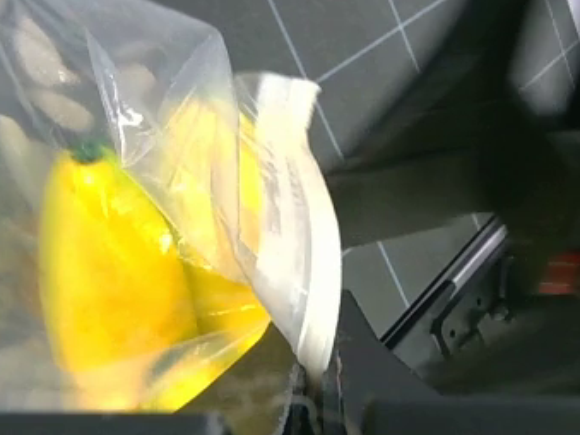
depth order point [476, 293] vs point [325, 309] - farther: Point [476, 293].
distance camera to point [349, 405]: 7.9cm.
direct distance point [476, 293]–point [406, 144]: 38.0cm.
